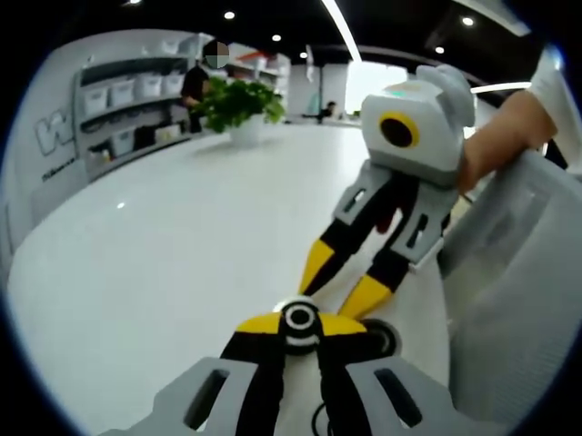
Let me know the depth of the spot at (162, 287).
approximately 15.2 centimeters
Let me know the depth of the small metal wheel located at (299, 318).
approximately 12.2 centimeters
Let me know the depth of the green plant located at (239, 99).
approximately 57.2 centimeters
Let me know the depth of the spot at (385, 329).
approximately 10.9 centimeters
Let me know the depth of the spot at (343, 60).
approximately 355.0 centimeters
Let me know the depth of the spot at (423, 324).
approximately 12.5 centimeters
